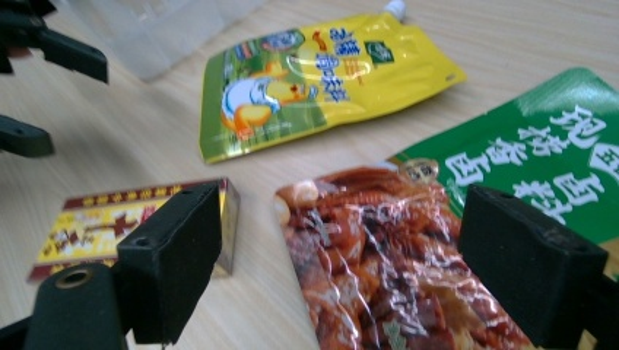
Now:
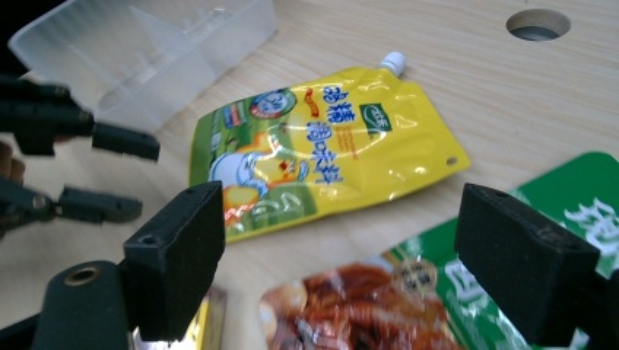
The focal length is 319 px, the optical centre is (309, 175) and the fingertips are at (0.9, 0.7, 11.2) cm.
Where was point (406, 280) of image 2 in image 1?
[410, 173]
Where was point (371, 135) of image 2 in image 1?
[375, 64]
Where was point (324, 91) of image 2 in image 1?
[331, 31]
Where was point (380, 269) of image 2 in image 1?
[385, 169]
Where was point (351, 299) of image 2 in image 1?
[359, 190]
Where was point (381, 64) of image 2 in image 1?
[385, 9]
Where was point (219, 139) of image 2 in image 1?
[232, 69]
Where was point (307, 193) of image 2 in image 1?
[316, 109]
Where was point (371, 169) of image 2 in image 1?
[375, 90]
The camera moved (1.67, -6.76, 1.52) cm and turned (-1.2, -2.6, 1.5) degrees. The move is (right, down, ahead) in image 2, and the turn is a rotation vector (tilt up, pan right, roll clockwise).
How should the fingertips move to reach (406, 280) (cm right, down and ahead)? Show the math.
Match in image 1: (410, 173)
Lens distortion: small
Without the rotation = (410, 173) rotated by (1.2, 2.6, -1.5) degrees = (426, 163)
Parallax in y = 163 - 280 = -117 px
Pixels from centre = 163 - 175 = -12 px
Depth = (focal length × move down - pixels from centre × move ahead) / parallax = (319 × (-6.76) - (-12) × 1.52) / (-117) = (-2156.44 - (-18.24)) / (-117) = -2138.2 / (-117) = 18.3 cm
Right of the camera = (x - centre x) × depth / focal length = (406 - 309) × 18.3 / 319 = 5.6 cm
Down from the camera = (y - centre y) × depth / focal length = (280 - 175) × 18.3 / 319 = 6.0 cm
Offset = (right, down, depth) - fingertips = (5.6, 6.0, 18.3) - (0.9, 0.7, 11.2) = (4.7, 5.3, 7.1) cm
Is that point where the fingertips would close? no
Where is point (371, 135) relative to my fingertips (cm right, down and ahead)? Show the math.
Match in image 1: (375, 64)
Lens distortion: small
Without the rotation = (375, 64) rotated by (1.2, 2.6, -1.5) degrees = (388, 53)
Parallax in y = 53 - 135 = -82 px
Pixels from centre = 53 - 175 = -122 px
Depth = (focal length × move down - pixels from centre × move ahead) / parallax = (319 × (-6.76) - (-122) × 1.52) / (-82) = (-2156.44 - (-185.44)) / (-82) = -1971 / (-82) = 24.0 cm
Right of the camera = (x - centre x) × depth / focal length = (371 - 309) × 24.0 / 319 = 4.7 cm
Down from the camera = (y - centre y) × depth / focal length = (135 - 175) × 24.0 / 319 = -3.0 cm
Offset = (right, down, depth) - fingertips = (4.7, -3.0, 24.0) - (0.9, 0.7, 11.2) = (3.8, -3.7, 12.8) cm
Is that point where the fingertips would close? no
